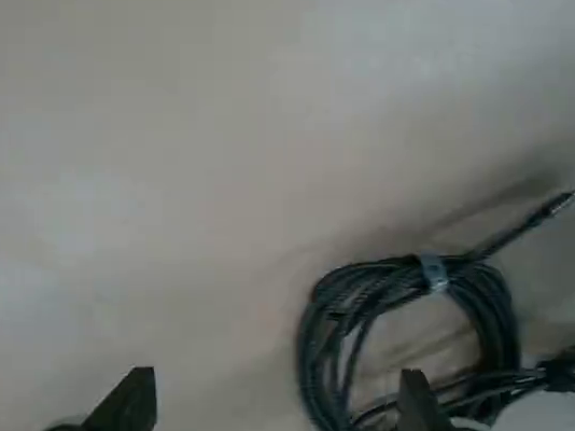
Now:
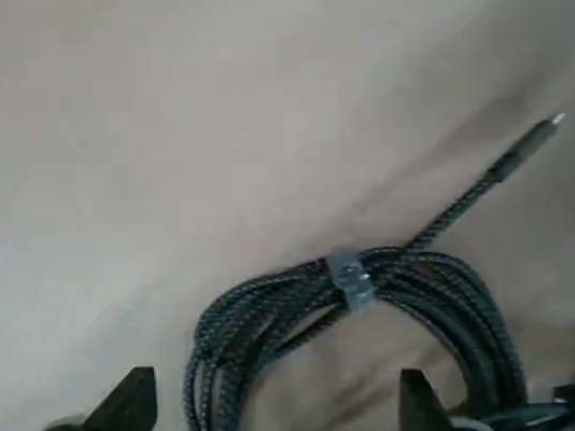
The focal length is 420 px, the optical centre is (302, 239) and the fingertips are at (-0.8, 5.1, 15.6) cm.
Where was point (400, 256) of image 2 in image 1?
[462, 263]
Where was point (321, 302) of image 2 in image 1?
[405, 284]
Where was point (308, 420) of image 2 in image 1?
[374, 362]
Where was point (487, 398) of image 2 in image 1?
[495, 362]
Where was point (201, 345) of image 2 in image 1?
[318, 300]
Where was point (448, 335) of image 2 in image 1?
[478, 319]
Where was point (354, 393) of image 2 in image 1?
[409, 348]
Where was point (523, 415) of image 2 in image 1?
[516, 375]
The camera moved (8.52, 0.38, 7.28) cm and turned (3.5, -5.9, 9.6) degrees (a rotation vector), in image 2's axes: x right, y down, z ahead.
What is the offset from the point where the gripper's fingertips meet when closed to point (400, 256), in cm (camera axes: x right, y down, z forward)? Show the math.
Match in image 1: (462, 263)
Lens distortion: small
Corrected for the turn = (462, 263) rotated by (-3.5, 5.9, -9.6) degrees = (518, 258)
Parallax in x = 518 - 400 = 118 px
Pixels from centre = 518 - 302 = 216 px
Depth = (focal length * move right - pixels from centre * move ahead) / parallax = (420 * 8.52 - 216 * 7.28) / 118 = (3578.4 - 1572.48) / 118 = 2005.92 / 118 = 17.0 cm
Right of the camera = (x - centre x) * depth / focal length = (400 - 302) * 17.0 / 420 = 4.0 cm
Down from the camera = (y - centre y) * depth / focal length = (256 - 239) * 17.0 / 420 = 0.7 cm
From the fingertips = (right, down, depth) - fingertips = (4.0, 0.7, 17.0) - (-0.8, 5.1, 15.6) = (4.8, -4.4, 1.4) cm
Would the fingertips close on that exact spot? no
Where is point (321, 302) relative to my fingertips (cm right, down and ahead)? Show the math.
Match in image 1: (405, 284)
Lens distortion: small
Corrected for the turn = (405, 284) rotated by (-3.5, 5.9, -9.6) degrees = (462, 290)
Parallax in x = 462 - 321 = 141 px
Pixels from centre = 462 - 302 = 160 px
Depth = (focal length * move right - pixels from centre * move ahead) / parallax = (420 * 8.52 - 160 * 7.28) / 141 = (3578.4 - 1164.8) / 141 = 2413.6 / 141 = 17.1 cm
Right of the camera = (x - centre x) * depth / focal length = (321 - 302) * 17.1 / 420 = 0.8 cm
Down from the camera = (y - centre y) * depth / focal length = (302 - 239) * 17.1 / 420 = 2.6 cm
From the fingertips = (right, down, depth) - fingertips = (0.8, 2.6, 17.1) - (-0.8, 5.1, 15.6) = (1.6, -2.5, 1.5) cm
Would the fingertips close on that exact spot? no
